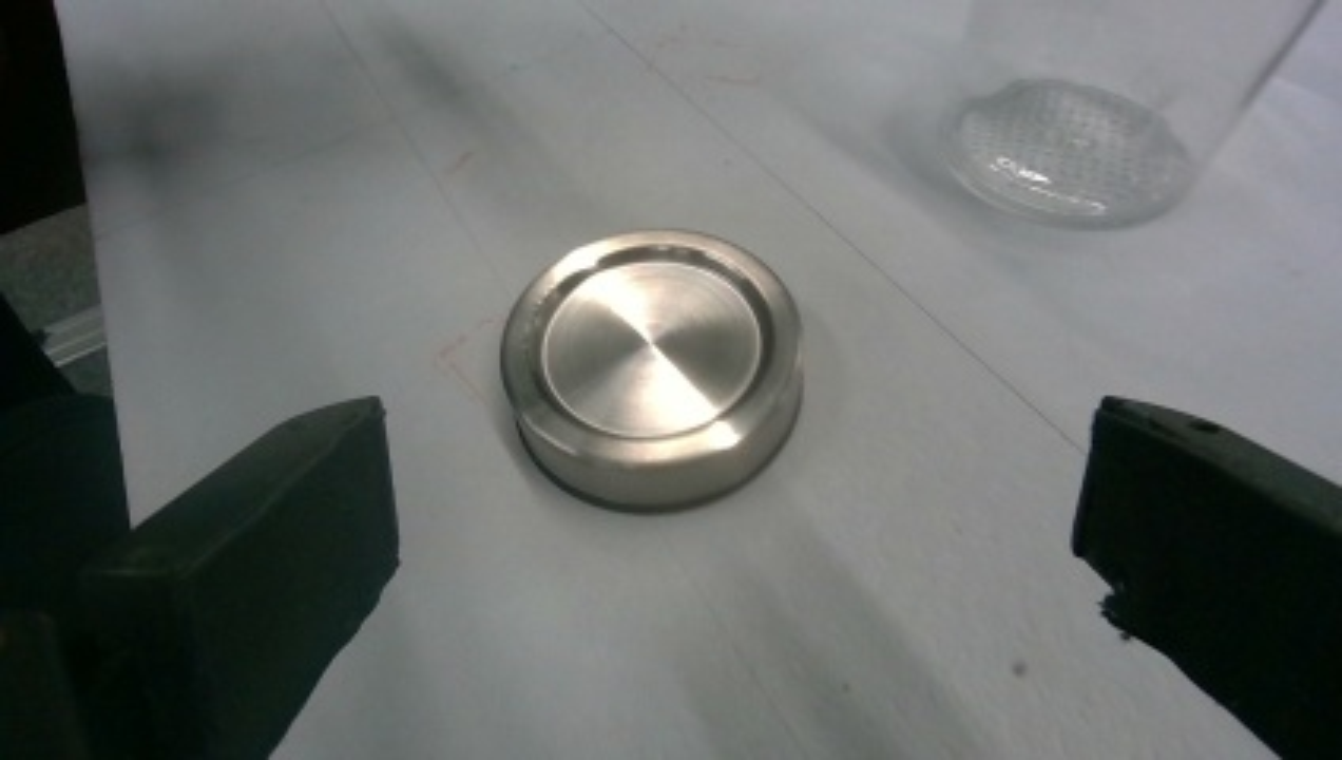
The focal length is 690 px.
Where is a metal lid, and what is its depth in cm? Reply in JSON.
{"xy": [653, 324], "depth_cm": 16.6}
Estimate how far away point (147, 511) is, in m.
0.167
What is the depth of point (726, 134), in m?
0.233
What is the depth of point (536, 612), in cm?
14.8
